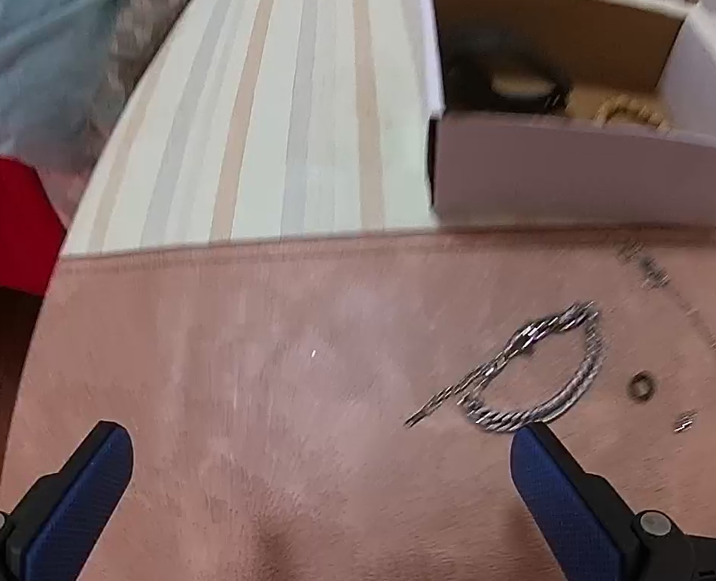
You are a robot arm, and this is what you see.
* **3D dist point [278, 566] to point [257, 440] (meters):** 0.06
* **point [257, 440] depth from viewpoint (meters):** 0.19
* **depth to point [543, 456] (meters):** 0.09
* **camera range to point [278, 566] (meters):** 0.17
* **lens-to-point [106, 220] distance (meters):** 0.26
